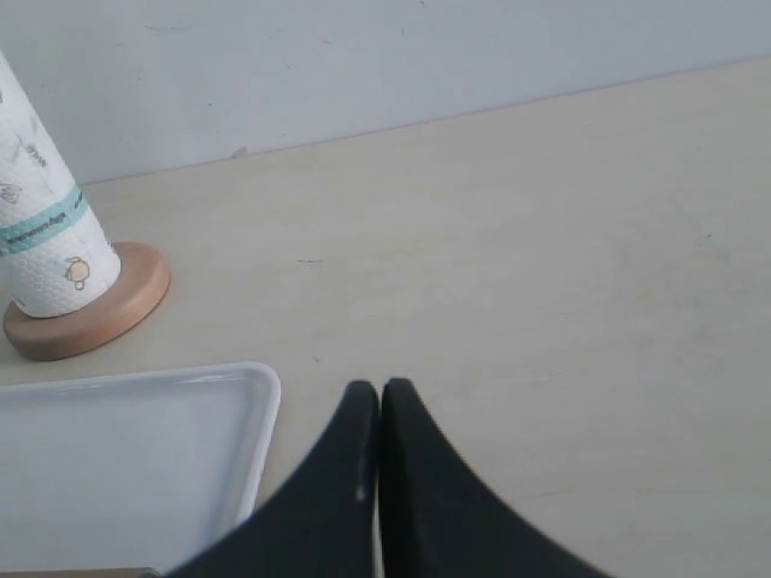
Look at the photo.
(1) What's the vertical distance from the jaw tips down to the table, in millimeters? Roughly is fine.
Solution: The tips are 174 mm up.
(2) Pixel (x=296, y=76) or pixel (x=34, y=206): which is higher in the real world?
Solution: It's pixel (x=34, y=206).
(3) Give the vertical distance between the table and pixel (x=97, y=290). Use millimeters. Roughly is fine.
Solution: It's 27 mm up.
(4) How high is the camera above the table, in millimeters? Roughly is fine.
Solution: It's 268 mm up.
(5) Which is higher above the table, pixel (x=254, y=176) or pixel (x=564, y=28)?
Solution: It's pixel (x=564, y=28).
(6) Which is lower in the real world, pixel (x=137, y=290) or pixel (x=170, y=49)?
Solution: Pixel (x=137, y=290) is lower.
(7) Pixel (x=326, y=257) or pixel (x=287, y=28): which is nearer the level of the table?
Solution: Pixel (x=326, y=257) is lower.
